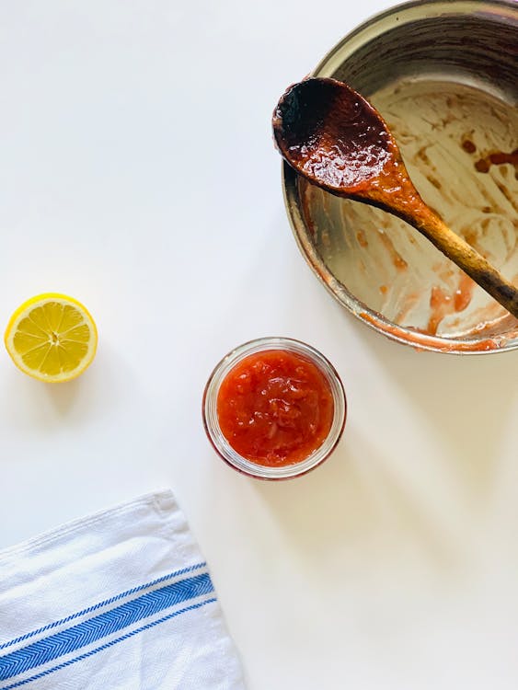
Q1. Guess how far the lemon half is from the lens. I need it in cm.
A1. approx. 59.6cm

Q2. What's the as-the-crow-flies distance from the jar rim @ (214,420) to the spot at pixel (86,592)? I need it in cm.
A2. approx. 12.4cm

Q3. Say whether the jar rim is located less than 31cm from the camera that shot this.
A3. no

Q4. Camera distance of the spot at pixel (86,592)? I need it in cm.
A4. approx. 60.1cm

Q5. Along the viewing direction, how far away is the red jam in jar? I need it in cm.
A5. approx. 58.8cm

